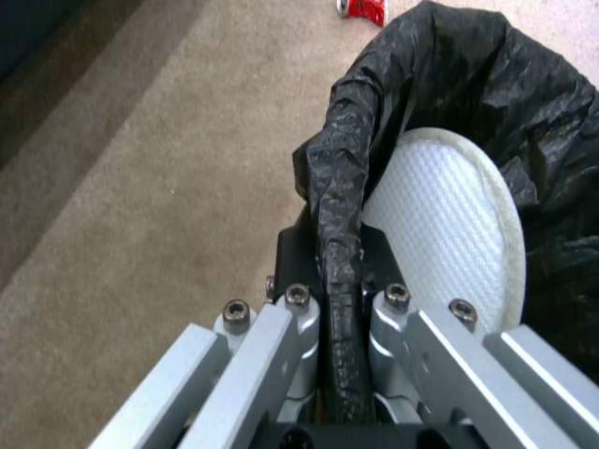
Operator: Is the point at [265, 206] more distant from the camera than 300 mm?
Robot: yep
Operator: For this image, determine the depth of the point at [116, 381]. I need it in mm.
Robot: 411 mm
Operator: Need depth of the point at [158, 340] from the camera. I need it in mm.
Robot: 433 mm
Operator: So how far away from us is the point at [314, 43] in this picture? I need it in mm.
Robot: 665 mm
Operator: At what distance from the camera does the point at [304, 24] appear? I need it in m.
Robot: 0.681 m
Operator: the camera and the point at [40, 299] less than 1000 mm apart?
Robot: yep
